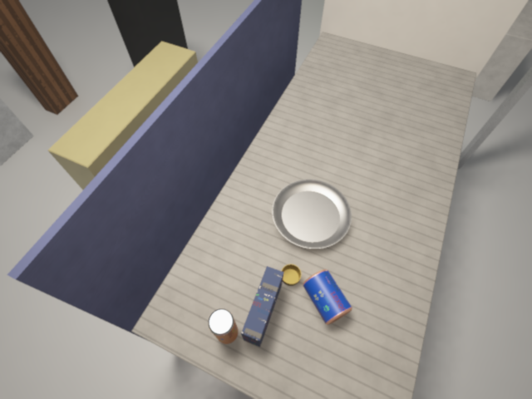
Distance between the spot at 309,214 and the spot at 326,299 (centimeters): 26.8 centimetres
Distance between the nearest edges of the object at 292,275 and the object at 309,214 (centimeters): 5.5 centimetres
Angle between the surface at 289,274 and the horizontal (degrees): 1 deg
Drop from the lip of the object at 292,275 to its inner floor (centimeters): 2.8 centimetres
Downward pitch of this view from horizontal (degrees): 59 deg
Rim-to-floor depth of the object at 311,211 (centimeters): 2.1 centimetres
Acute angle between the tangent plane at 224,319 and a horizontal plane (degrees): 0 deg
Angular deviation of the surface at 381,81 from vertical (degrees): 90 deg
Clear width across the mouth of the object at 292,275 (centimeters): 4.9 centimetres
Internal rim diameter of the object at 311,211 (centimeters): 22.1 centimetres
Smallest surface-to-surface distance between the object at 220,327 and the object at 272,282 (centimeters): 1.7 centimetres
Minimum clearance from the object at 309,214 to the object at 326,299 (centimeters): 6.5 centimetres
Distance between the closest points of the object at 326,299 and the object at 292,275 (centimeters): 1.3 centimetres
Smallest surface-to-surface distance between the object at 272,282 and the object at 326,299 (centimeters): 5.1 centimetres
